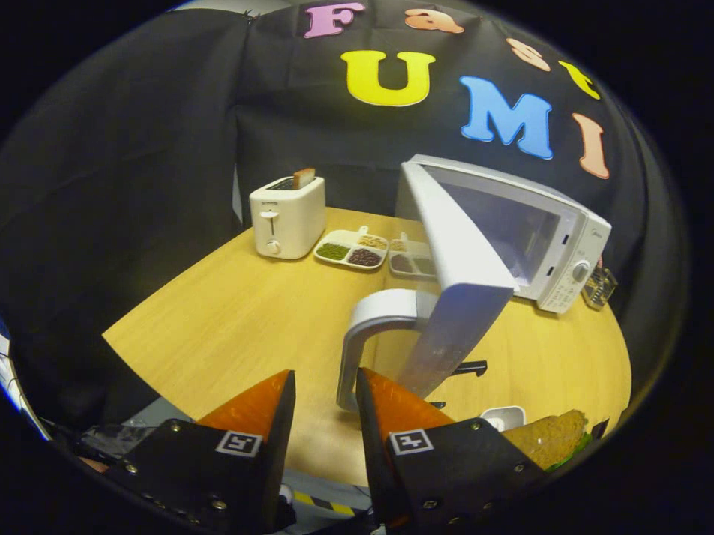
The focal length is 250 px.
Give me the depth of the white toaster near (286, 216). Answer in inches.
18.5 inches
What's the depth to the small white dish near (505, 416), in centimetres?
21.7 centimetres
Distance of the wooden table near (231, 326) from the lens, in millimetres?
353 millimetres
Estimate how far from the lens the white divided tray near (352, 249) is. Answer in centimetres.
58.3 centimetres
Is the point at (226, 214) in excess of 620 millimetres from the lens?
yes
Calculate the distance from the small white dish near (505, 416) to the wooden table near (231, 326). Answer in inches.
17.5 inches
